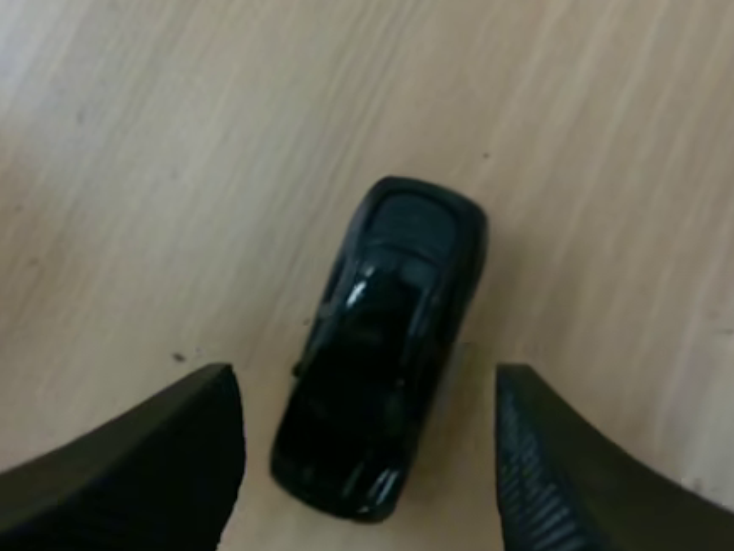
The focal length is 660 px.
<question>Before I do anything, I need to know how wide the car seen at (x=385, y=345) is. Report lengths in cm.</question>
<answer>2.7 centimetres</answer>
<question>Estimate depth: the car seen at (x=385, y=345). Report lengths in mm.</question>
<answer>The camera is 125 millimetres from the car seen at (x=385, y=345).</answer>
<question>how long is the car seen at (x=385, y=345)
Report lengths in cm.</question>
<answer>It's 6.7 centimetres long.</answer>
